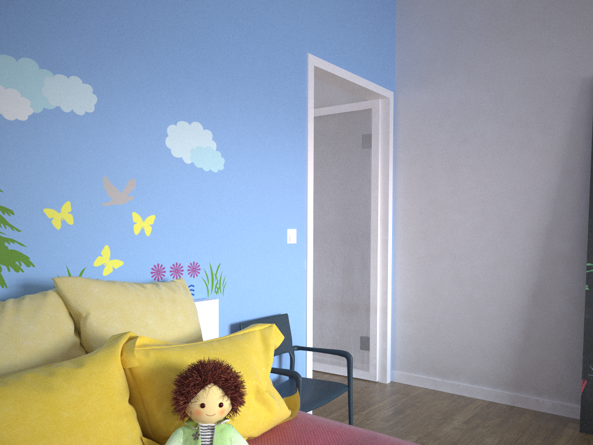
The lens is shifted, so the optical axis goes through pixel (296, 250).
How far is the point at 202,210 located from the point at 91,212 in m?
0.54

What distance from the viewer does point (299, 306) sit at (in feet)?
9.61

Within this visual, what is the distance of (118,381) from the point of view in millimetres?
1317

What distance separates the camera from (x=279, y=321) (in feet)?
8.90

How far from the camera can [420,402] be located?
336cm

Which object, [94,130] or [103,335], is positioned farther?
[94,130]

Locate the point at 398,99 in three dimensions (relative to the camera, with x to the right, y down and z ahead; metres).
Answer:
(0.74, -1.11, 3.75)

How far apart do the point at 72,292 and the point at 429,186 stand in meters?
2.66

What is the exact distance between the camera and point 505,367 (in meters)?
3.33

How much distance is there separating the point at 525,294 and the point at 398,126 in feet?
4.83

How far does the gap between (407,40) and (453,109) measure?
0.65 meters

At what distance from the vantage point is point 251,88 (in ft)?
8.44

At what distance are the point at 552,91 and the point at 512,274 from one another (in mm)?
1148

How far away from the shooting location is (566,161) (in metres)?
3.08

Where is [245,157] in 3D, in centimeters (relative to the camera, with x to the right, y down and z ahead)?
(-25, -46, 255)

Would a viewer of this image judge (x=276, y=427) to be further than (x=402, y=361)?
No

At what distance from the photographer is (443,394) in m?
3.52

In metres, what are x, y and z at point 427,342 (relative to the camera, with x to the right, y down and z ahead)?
(0.93, 0.65, 3.65)

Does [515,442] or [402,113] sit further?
[402,113]

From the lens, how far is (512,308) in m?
3.29

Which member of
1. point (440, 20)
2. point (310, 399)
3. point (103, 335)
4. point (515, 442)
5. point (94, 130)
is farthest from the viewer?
point (440, 20)

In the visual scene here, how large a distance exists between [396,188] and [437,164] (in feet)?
1.14

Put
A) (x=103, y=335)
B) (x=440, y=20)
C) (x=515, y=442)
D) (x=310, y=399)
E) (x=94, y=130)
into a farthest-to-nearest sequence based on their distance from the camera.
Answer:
(x=440, y=20) > (x=515, y=442) > (x=310, y=399) > (x=94, y=130) > (x=103, y=335)
